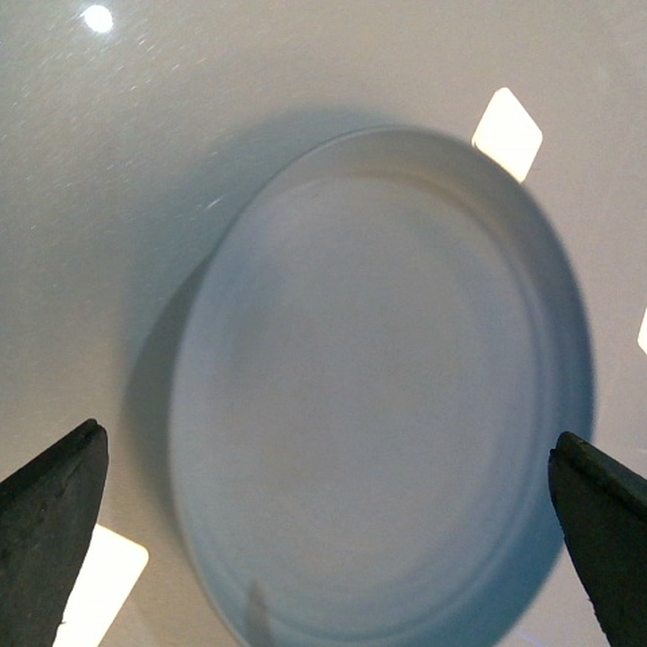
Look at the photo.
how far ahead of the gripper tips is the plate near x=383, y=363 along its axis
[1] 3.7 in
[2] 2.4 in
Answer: 1
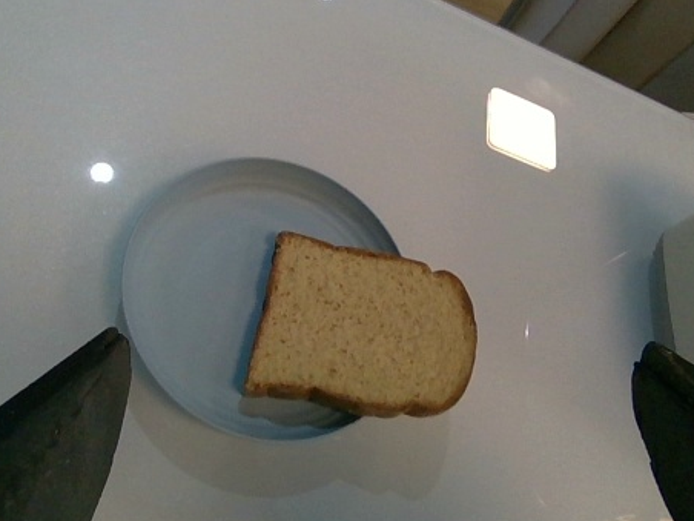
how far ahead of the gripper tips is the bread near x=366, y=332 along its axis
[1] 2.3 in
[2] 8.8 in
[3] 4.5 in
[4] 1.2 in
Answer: 2
